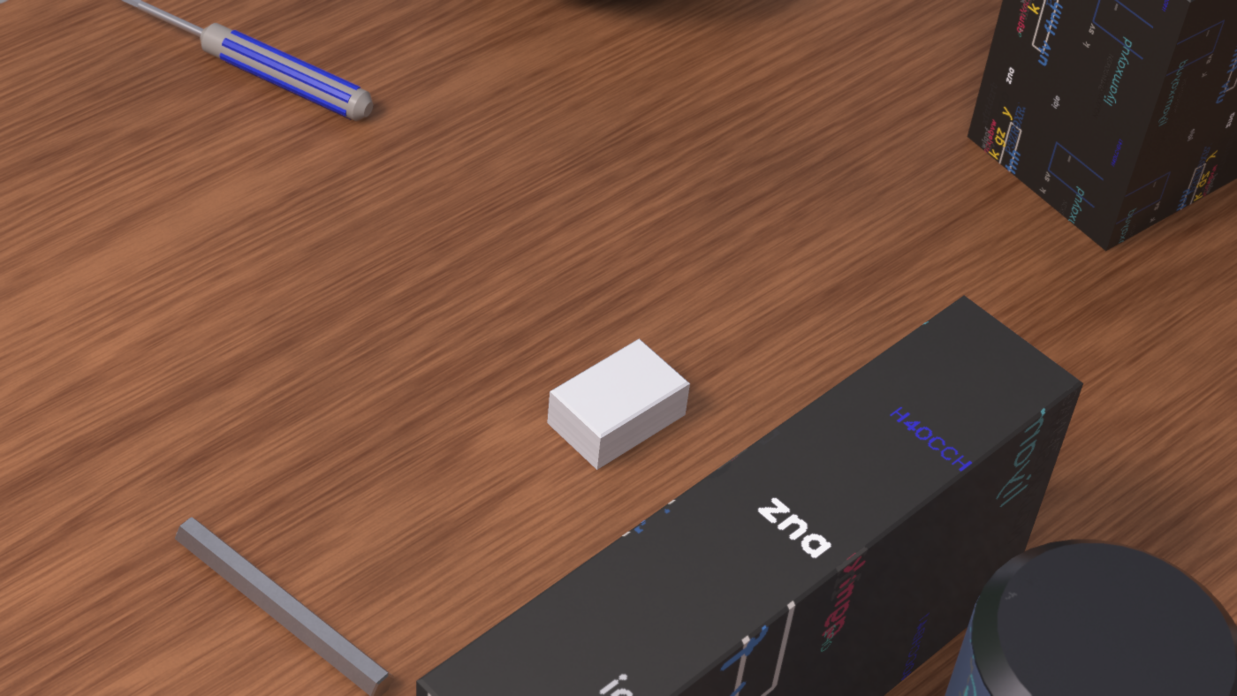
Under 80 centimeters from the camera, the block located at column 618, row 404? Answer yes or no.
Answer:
yes
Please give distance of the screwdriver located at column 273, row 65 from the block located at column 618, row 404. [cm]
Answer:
around 17.7 centimeters
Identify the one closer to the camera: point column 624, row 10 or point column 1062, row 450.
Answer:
point column 1062, row 450
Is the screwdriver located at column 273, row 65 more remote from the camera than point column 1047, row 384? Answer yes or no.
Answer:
yes
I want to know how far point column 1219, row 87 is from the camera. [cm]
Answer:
around 65.0 centimeters
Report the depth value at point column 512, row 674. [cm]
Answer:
around 45.1 centimeters
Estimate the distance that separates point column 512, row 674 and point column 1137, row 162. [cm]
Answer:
around 29.1 centimeters
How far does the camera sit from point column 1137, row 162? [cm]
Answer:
around 64.8 centimeters
